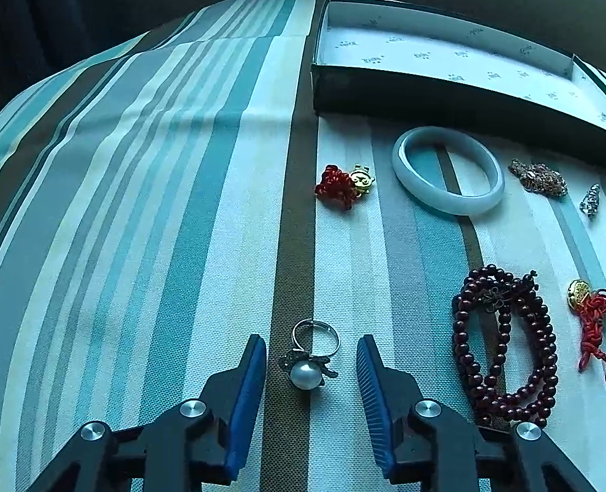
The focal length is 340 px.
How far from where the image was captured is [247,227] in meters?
0.162

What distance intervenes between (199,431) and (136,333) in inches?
3.01

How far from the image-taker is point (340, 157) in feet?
0.624

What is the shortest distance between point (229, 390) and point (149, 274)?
8.3 cm

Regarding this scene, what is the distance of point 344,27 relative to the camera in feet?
1.056

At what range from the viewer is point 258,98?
23.0cm

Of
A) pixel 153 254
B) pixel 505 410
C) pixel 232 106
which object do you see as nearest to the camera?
pixel 505 410

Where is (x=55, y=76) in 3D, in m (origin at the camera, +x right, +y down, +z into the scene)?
(-0.331, -0.231, 0.318)

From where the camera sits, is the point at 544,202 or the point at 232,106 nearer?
the point at 544,202

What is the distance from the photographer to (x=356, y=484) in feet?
0.320

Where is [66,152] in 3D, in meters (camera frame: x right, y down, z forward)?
(-0.184, -0.075, 0.208)

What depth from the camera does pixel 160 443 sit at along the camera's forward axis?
0.063m

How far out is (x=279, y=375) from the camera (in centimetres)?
12.2

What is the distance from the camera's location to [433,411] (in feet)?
0.233

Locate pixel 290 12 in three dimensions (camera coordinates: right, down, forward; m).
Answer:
(-0.021, -0.346, 0.412)

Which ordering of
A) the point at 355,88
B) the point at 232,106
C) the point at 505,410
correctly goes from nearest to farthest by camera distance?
the point at 505,410, the point at 355,88, the point at 232,106

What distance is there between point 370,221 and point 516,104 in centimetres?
14.1

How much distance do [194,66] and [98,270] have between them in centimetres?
21.6

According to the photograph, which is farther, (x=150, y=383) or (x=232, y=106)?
(x=232, y=106)

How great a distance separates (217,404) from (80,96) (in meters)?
0.335

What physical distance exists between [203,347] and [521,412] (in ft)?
0.431

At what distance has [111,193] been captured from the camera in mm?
179

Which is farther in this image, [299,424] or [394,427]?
[299,424]
